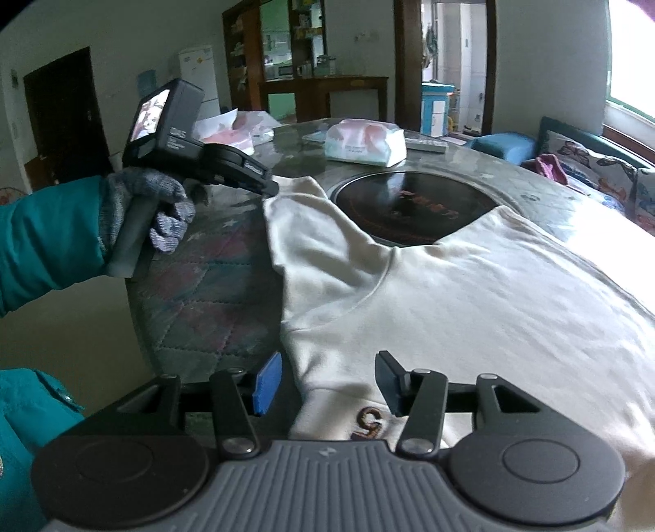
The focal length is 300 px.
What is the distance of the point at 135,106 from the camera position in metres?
2.99

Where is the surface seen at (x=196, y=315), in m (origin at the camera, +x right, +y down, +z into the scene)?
(-0.104, 0.025, 0.228)

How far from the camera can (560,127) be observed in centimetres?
119.7

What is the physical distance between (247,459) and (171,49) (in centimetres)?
472.5

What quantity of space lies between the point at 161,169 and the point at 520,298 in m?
0.33

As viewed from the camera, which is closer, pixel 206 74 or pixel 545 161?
pixel 545 161

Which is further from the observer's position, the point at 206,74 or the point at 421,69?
the point at 206,74

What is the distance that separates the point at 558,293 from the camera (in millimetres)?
214

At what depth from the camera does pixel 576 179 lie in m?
1.10

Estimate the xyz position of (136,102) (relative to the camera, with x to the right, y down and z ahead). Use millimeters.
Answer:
(-2564, -2461, 2970)

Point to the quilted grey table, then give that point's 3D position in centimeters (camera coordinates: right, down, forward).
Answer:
(197, 287), at (-11.6, 0.3, 25.5)

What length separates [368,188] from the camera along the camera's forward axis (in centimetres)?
40.6

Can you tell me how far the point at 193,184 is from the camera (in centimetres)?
26.2

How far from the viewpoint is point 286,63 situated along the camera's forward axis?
3786mm

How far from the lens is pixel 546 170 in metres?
1.09

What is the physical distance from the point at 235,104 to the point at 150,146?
14.930 ft

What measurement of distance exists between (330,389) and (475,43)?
464.1 centimetres

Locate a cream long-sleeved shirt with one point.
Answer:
(450, 287)

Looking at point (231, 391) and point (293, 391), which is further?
point (293, 391)
